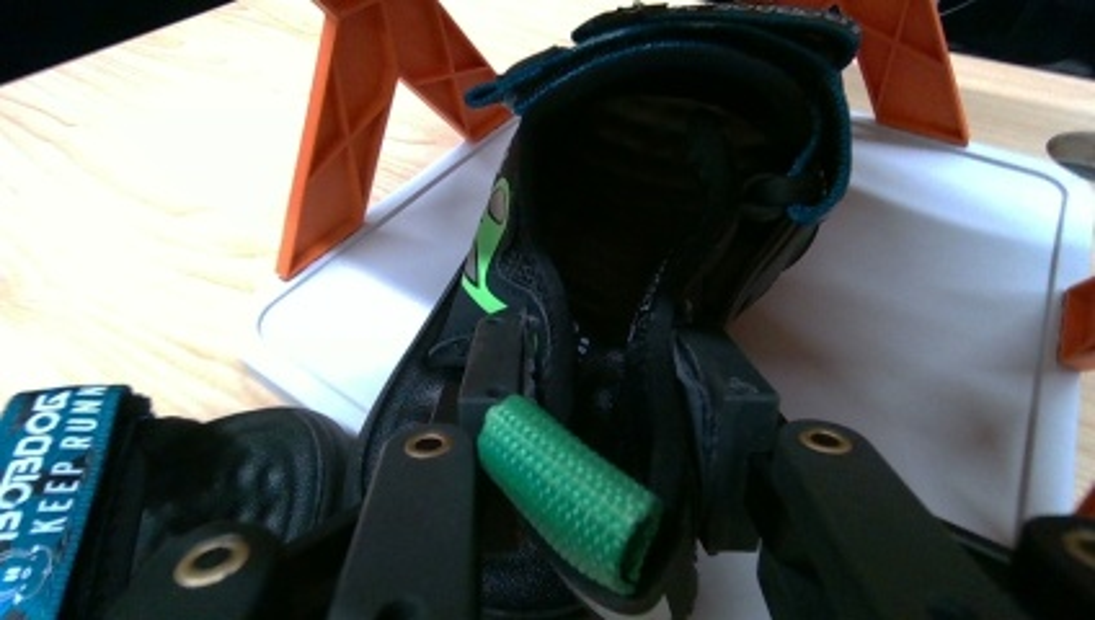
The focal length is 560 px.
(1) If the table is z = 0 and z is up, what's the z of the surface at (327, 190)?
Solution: It's 0.04 m up.
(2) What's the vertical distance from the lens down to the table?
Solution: The camera is at 0.16 m.
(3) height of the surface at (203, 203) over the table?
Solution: Its height is 0.00 m.
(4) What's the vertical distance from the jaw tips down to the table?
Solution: I'd estimate 0.07 m.
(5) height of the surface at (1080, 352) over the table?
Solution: Its height is 0.02 m.
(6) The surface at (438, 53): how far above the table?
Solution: Its height is 0.06 m.
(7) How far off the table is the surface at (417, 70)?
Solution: Its height is 0.06 m.
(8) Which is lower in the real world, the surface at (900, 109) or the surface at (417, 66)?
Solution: It's the surface at (900, 109).
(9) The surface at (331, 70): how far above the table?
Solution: It's 0.07 m up.
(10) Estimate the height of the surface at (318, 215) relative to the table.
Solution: Its height is 0.03 m.
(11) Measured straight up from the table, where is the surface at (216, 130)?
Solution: It's 0.00 m up.
